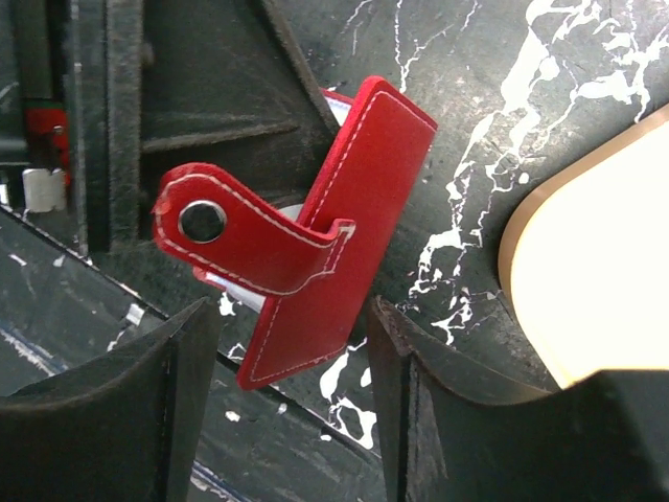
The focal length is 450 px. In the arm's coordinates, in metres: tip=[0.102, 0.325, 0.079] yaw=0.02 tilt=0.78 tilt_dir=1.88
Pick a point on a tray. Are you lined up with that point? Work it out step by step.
Tray: at (622, 263)
Spot straight below the gripper: (289, 309)
Gap right in the picture ~ 0.119 m
Gap up in the picture ~ 0.011 m
Picture right, in the arm's axes = (cos(yaw), sin(yaw)) = (cos(0.02), sin(0.02)) = (1.000, 0.020)
Picture up, in the arm's axes = (-sin(yaw), cos(yaw)) = (-0.020, 1.000)
Move = gap right * picture right + gap up * picture up = 0.119 * (1.000, 0.020) + 0.011 * (-0.020, 1.000) = (0.119, 0.013) m
New position = tip + move = (0.102, 0.325) + (0.119, 0.013) = (0.221, 0.338) m
Distance to move = sqrt(0.119**2 + 0.013**2) = 0.120 m
Lined up (within 0.02 m)? 0.120 >= 0.02, so no
